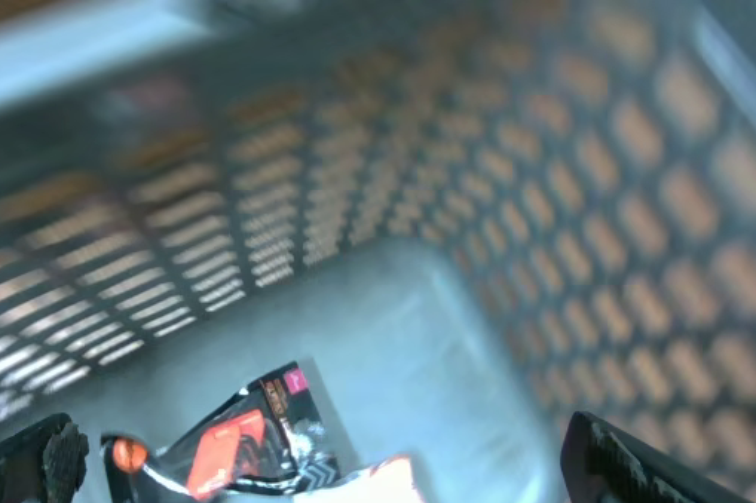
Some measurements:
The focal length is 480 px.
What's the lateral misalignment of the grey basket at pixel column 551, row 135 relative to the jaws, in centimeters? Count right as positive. 9.9
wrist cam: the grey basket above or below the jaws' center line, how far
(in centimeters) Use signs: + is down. -3.3
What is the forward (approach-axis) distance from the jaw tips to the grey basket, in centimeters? 13.9
